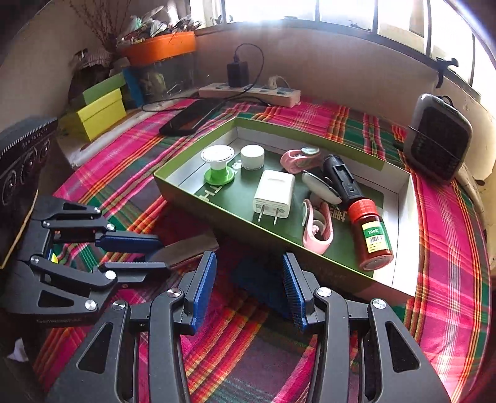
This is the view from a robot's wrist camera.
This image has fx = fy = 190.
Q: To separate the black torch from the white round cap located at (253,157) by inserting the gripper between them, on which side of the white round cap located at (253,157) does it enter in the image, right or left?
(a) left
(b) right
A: (b) right
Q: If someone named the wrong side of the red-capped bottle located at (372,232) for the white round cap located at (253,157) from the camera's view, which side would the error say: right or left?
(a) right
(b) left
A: (a) right
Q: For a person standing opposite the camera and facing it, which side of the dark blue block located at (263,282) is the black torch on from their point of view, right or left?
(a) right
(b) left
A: (b) left
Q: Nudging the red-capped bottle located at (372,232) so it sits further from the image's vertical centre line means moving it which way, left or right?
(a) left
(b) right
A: (b) right
